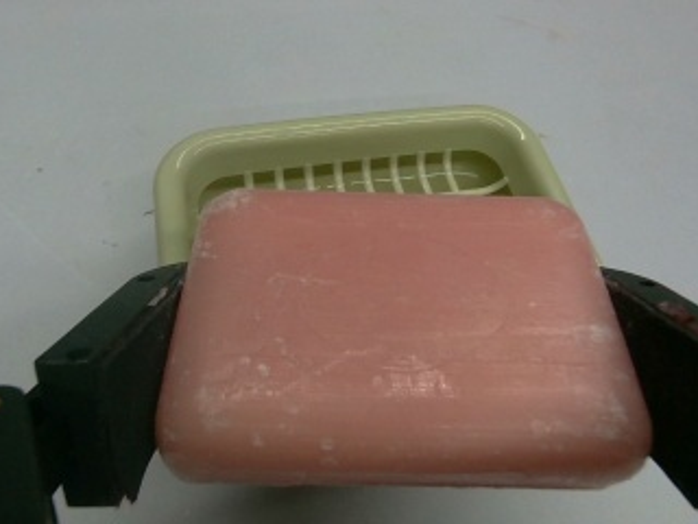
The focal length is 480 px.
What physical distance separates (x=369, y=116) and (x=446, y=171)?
0.112 ft

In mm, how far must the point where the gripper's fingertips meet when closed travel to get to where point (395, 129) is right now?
64

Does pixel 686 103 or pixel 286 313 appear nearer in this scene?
pixel 286 313

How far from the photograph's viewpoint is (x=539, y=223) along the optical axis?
8.6 centimetres

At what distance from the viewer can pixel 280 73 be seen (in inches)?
7.95

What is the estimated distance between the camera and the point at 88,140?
0.174 m

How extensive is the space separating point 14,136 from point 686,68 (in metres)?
0.301

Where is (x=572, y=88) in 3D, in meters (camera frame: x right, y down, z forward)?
(0.103, -0.080, 0.219)

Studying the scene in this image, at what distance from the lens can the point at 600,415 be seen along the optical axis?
0.067 m

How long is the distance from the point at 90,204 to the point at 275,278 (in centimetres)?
11.7

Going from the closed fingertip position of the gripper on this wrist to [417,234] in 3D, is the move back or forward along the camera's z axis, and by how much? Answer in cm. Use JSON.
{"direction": "back", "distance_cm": 3.0}

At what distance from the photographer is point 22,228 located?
0.508 feet

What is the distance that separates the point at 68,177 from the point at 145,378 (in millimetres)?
127

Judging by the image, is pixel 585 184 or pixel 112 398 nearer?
pixel 112 398

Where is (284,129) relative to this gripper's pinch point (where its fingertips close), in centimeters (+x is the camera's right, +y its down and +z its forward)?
(-2.7, -4.8, 3.2)

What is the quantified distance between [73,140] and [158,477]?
12.4 cm

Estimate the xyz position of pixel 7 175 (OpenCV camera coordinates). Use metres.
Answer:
(-0.120, -0.030, 0.163)

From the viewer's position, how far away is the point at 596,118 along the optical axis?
21.1 centimetres

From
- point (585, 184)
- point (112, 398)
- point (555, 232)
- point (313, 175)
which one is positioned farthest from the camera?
point (585, 184)

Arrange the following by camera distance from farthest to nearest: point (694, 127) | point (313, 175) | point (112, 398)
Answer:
1. point (694, 127)
2. point (313, 175)
3. point (112, 398)

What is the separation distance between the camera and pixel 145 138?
6.99 inches

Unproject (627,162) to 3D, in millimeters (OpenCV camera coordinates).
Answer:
(117, -42, 201)

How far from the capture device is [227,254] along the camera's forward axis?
0.080m

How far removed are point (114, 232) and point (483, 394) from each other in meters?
0.137

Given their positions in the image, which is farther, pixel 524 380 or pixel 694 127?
pixel 694 127

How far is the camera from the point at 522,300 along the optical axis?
0.252 ft

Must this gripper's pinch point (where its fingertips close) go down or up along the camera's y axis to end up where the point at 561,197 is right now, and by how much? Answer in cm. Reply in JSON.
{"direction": "up", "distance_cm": 2.7}
